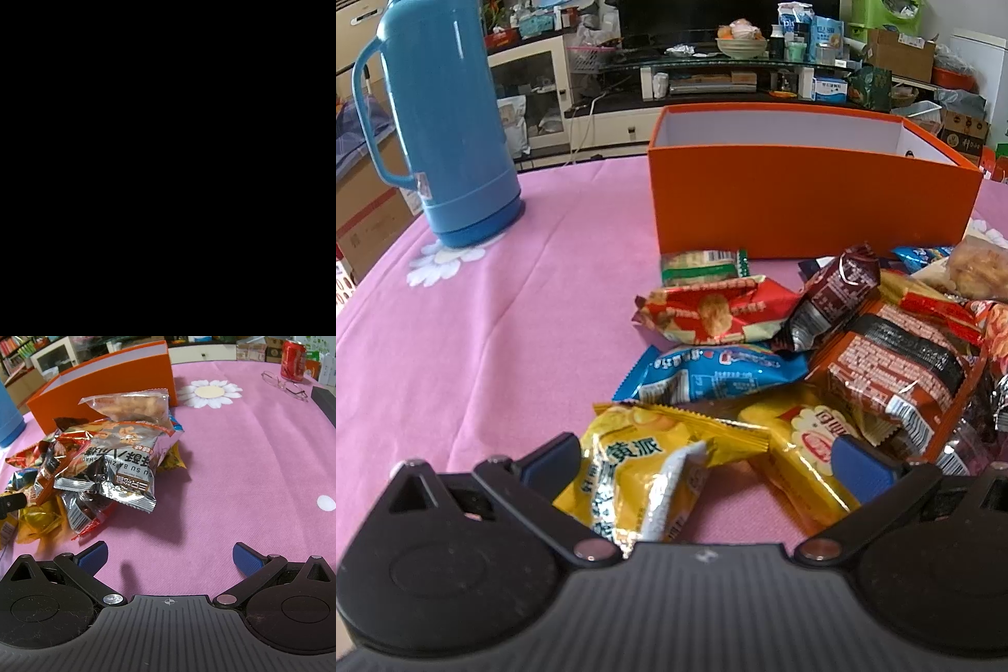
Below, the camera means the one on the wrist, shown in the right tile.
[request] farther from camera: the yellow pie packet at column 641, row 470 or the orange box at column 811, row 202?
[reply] orange box
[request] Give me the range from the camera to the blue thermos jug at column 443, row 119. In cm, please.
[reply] 30.6
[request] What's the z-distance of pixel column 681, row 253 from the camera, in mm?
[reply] 303
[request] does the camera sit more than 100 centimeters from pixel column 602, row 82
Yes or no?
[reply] yes
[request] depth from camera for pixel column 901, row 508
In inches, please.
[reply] 2.6
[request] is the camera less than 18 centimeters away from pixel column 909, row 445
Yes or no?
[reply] yes
